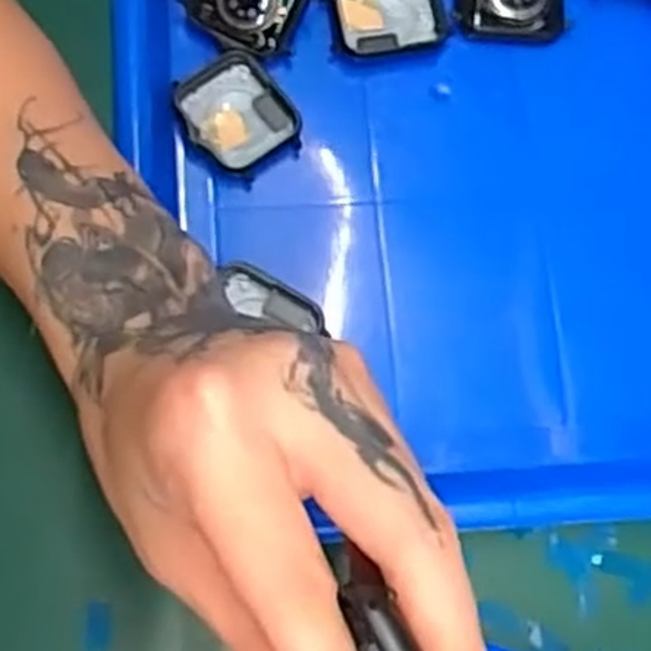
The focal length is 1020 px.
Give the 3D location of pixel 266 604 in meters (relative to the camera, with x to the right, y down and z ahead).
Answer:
(-0.012, 0.057, 0.211)

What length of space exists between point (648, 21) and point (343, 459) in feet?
0.893

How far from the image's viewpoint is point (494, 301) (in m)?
0.392

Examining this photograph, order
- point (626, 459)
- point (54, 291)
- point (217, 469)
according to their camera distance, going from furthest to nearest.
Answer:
point (626, 459) → point (54, 291) → point (217, 469)

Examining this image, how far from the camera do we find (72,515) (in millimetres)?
357

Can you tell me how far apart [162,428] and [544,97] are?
0.251 metres

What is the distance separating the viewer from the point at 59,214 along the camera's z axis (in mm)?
293

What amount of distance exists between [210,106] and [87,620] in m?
0.192

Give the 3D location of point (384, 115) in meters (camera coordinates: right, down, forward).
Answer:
(0.023, -0.083, 0.400)

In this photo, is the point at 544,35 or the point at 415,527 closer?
the point at 415,527

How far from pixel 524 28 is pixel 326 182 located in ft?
0.336

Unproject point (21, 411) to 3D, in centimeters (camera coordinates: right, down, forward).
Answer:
(-10.7, 3.0, 35.7)

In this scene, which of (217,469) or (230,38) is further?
(230,38)

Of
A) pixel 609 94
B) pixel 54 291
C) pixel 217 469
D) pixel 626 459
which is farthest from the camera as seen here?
pixel 609 94

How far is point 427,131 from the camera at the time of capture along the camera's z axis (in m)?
0.401

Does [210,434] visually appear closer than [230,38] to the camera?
Yes

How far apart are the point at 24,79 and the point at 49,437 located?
0.124m

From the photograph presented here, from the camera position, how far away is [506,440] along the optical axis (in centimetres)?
37.1

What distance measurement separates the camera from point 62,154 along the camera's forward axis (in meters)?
0.308

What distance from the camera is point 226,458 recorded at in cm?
21.2

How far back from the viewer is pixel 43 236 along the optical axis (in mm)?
292

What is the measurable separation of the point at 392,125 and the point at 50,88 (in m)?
0.138

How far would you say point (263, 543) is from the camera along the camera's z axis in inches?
8.28
